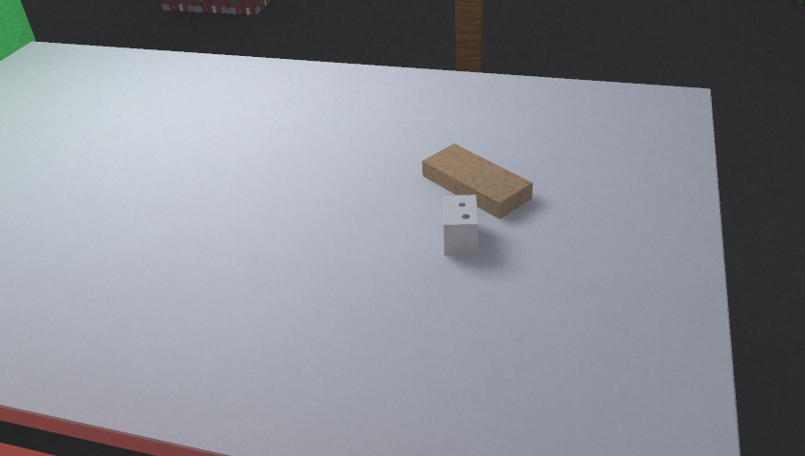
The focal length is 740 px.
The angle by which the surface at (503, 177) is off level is 0 deg.
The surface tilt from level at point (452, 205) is 0 deg.
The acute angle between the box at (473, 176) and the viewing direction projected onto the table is 39 deg.
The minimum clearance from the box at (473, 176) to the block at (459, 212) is 3.1 centimeters.
